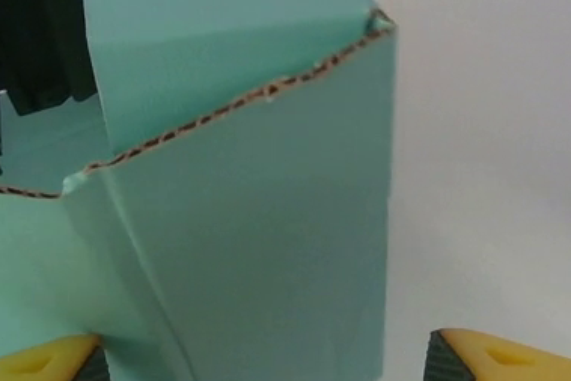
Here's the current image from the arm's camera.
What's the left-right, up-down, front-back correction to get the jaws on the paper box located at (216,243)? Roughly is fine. Left: 1 cm, up: 2 cm and forward: 0 cm
